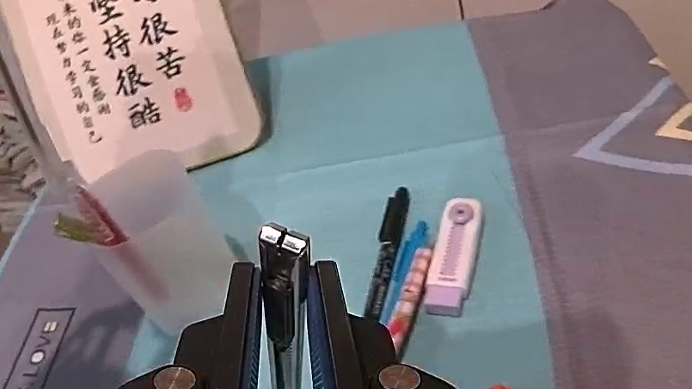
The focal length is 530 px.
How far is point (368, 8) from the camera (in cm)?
70.4
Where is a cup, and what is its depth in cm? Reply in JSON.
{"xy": [173, 264], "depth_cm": 27.7}
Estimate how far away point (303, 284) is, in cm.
11.4
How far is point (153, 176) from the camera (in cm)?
30.3
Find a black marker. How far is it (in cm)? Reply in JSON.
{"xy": [397, 210], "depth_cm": 33.5}
